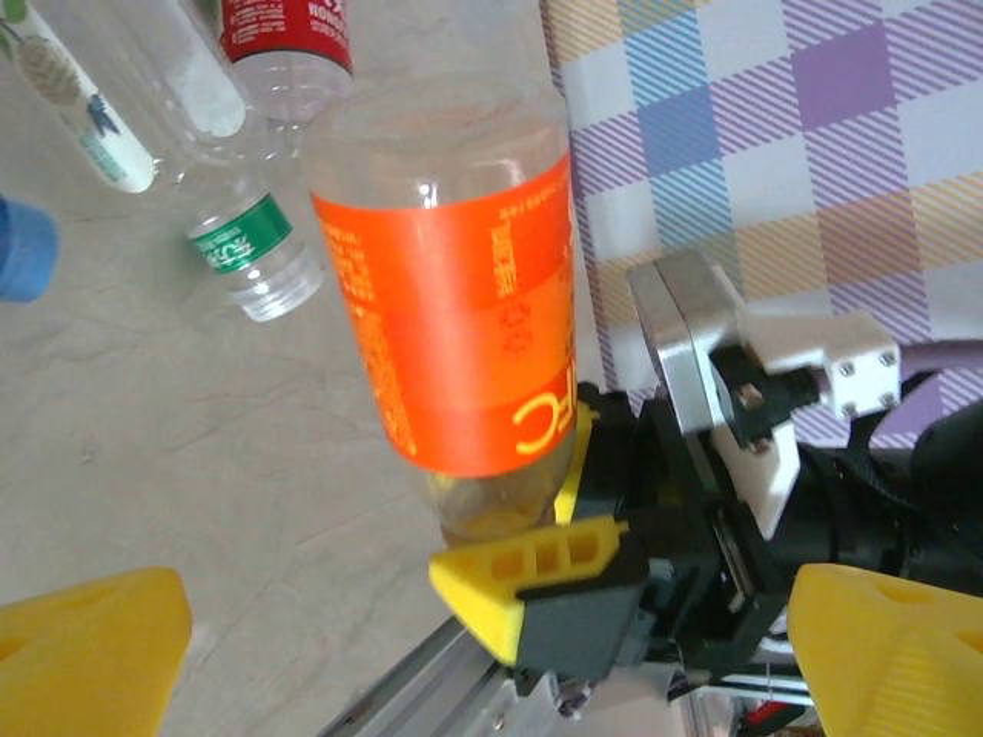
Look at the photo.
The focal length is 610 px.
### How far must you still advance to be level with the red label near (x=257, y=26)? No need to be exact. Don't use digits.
twenty-four centimetres

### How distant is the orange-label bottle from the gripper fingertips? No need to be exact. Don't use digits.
six centimetres

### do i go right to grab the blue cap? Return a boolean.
false

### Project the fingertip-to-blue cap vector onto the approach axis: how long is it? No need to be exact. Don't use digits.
eleven centimetres

